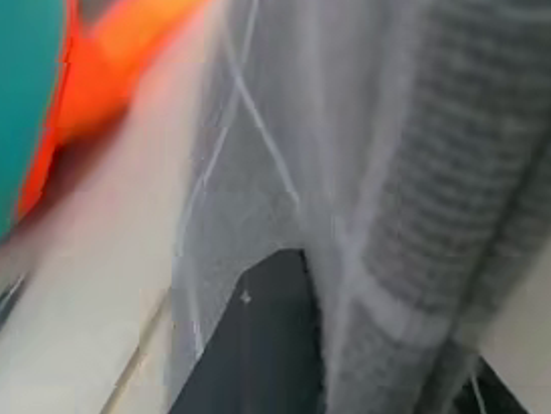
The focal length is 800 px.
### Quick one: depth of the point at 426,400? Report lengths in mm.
60

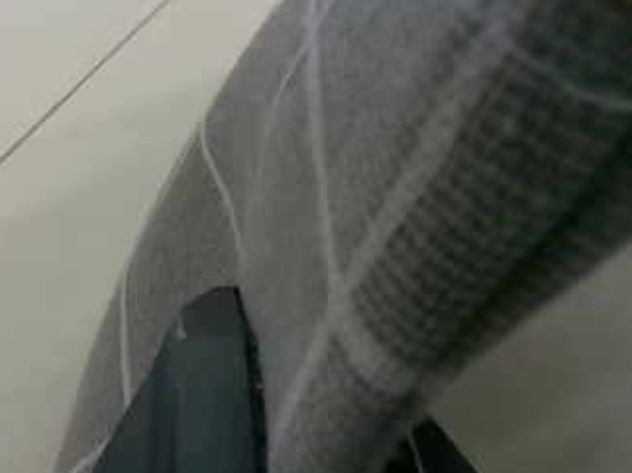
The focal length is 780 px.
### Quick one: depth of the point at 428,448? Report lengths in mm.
67

